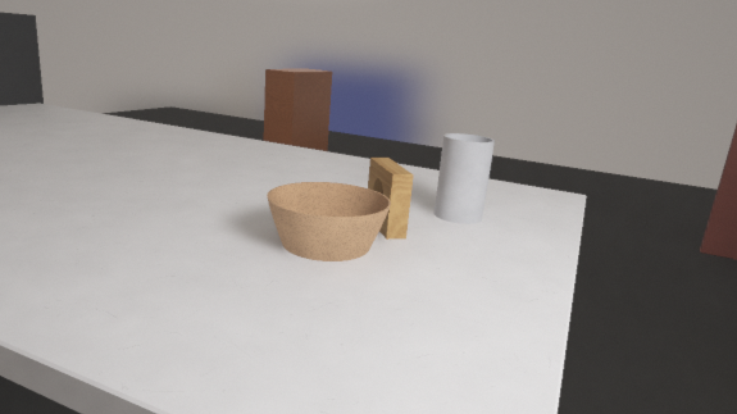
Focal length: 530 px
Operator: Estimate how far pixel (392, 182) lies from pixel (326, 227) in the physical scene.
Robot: around 12 cm
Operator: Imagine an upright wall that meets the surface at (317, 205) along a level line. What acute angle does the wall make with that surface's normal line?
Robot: around 71 deg
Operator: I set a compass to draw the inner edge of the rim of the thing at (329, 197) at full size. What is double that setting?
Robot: around 13 cm
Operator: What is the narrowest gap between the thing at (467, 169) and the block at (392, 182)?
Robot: around 7 cm
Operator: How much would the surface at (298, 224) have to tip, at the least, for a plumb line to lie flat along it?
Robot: around 18 deg
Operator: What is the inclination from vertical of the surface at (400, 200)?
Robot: around 0 deg
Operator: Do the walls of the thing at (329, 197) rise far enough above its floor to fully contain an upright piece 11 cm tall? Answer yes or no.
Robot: no
